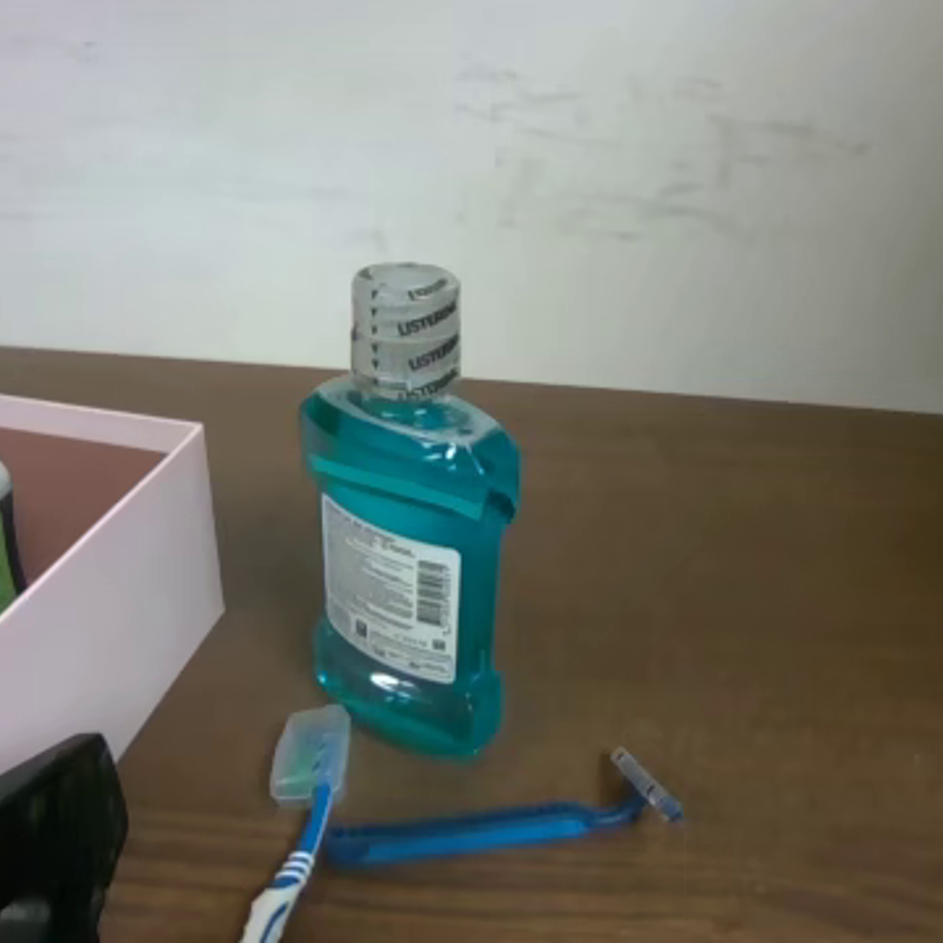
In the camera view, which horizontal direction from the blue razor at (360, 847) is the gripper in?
right
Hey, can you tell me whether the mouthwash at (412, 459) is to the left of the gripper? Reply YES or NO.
YES
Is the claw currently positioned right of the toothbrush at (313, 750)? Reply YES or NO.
YES
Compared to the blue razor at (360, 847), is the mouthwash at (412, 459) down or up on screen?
up
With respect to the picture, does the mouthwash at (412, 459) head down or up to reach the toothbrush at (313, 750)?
down
